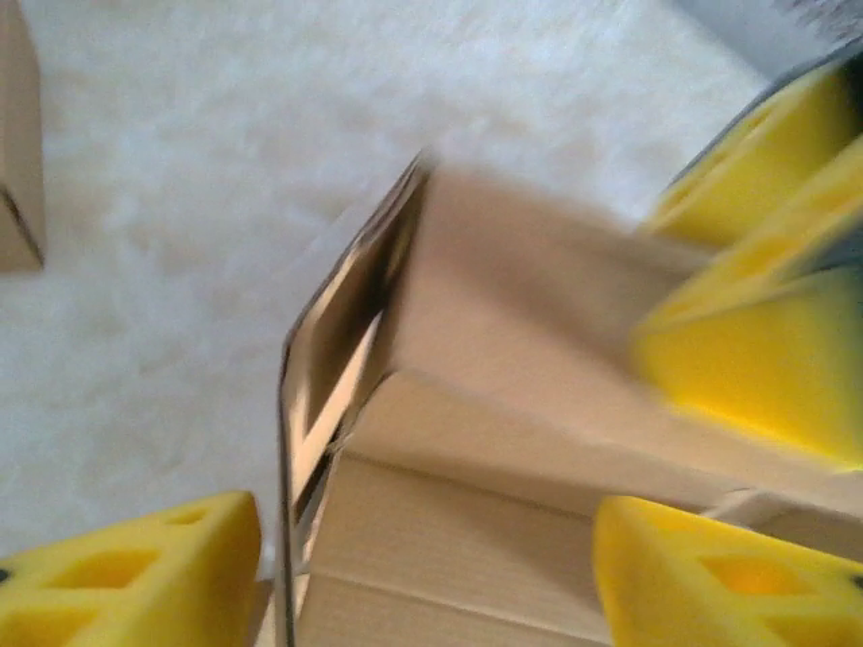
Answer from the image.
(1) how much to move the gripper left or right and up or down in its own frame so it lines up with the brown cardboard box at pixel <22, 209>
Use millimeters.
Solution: left: 166 mm and up: 21 mm
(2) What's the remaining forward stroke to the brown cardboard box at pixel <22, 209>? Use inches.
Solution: 5.7 in
